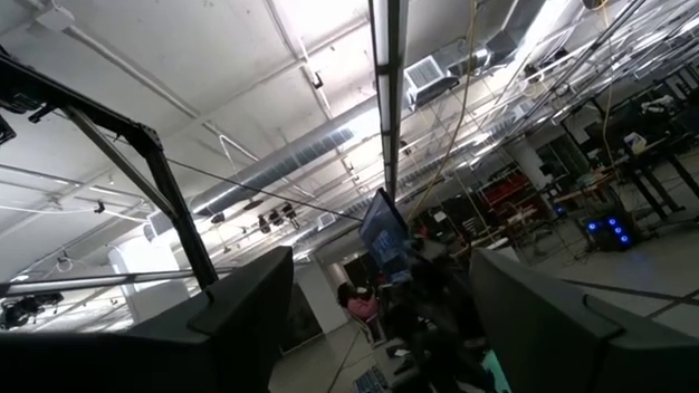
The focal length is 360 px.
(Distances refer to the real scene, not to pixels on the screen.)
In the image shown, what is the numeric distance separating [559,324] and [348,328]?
17.516 ft

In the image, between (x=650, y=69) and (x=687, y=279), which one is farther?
(x=650, y=69)

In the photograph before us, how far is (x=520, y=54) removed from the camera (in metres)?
3.999

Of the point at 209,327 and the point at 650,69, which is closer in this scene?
the point at 209,327

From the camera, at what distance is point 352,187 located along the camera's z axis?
5.511m

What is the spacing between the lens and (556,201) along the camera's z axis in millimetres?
5029

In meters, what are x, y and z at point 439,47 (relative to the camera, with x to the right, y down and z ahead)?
(0.934, -1.546, 3.777)

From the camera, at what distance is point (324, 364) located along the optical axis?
4.441m

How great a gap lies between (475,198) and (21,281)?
498.6cm

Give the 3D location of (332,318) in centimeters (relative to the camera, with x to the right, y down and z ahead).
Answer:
(-24.1, 171.1, 507.0)

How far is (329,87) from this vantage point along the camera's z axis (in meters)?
3.562

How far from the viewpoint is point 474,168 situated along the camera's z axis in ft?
17.585

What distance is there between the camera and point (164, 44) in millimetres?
2315

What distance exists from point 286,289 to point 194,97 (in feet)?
10.197

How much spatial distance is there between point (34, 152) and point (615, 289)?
4.889 meters

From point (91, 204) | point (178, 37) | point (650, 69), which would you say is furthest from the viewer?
point (650, 69)

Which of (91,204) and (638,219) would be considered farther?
(638,219)

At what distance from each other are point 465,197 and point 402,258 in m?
4.359

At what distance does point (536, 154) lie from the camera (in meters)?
5.184

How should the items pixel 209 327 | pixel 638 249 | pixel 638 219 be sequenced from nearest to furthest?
pixel 209 327, pixel 638 249, pixel 638 219

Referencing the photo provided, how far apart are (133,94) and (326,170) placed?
9.425 ft

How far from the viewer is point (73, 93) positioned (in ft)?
2.196

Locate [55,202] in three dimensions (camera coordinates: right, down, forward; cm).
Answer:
(-251.6, 5.3, 307.9)
